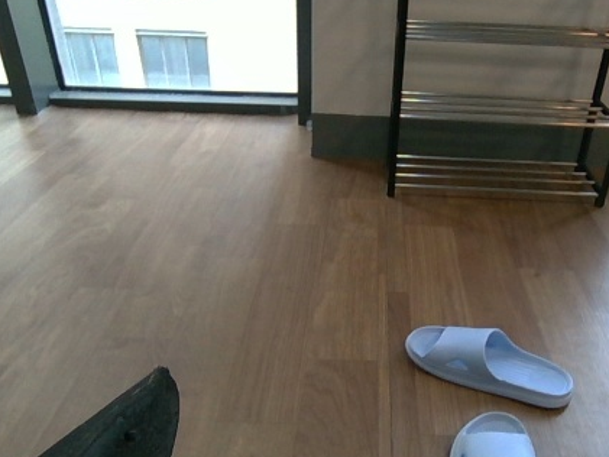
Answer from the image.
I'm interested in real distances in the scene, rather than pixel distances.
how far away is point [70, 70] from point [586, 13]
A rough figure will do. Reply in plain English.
Approximately 67 inches.
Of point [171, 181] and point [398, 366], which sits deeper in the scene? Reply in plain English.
Point [171, 181] is further away.
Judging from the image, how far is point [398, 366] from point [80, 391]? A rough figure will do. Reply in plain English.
approx 18 inches
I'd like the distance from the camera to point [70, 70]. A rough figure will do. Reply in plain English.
85 inches, roughly.
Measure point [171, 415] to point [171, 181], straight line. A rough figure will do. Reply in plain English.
Approximately 55 inches.
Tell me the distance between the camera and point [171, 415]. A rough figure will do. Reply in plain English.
Point [171, 415] sits about 4 inches away.
